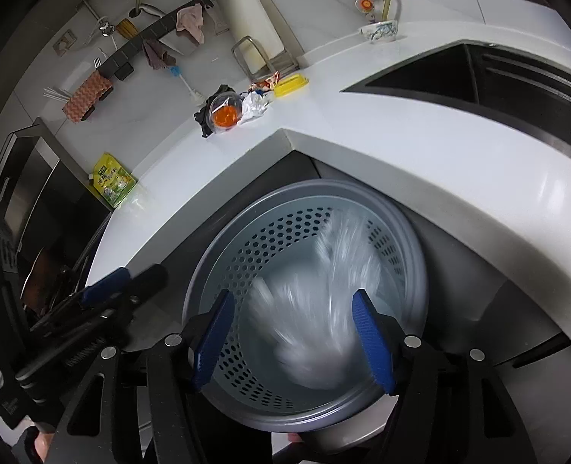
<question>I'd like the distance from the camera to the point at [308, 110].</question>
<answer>0.262 m</answer>
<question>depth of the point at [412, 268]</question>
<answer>0.151 m</answer>
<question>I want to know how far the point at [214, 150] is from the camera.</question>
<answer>0.351 m</answer>
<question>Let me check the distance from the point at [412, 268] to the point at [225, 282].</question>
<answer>0.242 m</answer>
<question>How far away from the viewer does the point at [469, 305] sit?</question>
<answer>0.152 m</answer>
